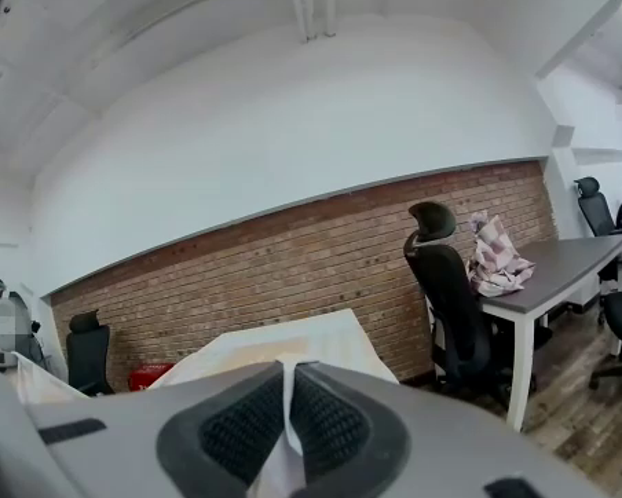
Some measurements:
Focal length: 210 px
Operator: Give the depth of the spot at (x=424, y=191) relative to the camera. (Unit: centimetres) Answer in JSON.
Robot: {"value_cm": 137}
Operator: Say the depth of the spot at (x=185, y=106). (Unit: centimetres) Answer in JSON.
Robot: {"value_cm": 131}
Operator: Give me the direct distance from the spot at (x=469, y=202) to the spot at (x=208, y=132). (Unit: centimetres) Answer in JSON.
Robot: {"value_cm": 197}
Operator: I'd like the distance from the camera to the spot at (x=211, y=107). (Unit: centimetres) Answer in JSON.
Robot: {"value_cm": 130}
Operator: The spot at (x=274, y=202) is how far from the camera in centimetres? Answer in JSON.
Robot: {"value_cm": 125}
Operator: what is distance of the spot at (x=109, y=350) to the camera
(Unit: centimetres) Answer in JSON.
Robot: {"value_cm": 135}
Operator: What's the camera depth reading for the spot at (x=208, y=132) in centimetres? Answer in JSON.
Robot: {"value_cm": 129}
Operator: So how far away from us is the spot at (x=469, y=202) in this picture in centimetres? Answer in JSON.
Robot: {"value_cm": 136}
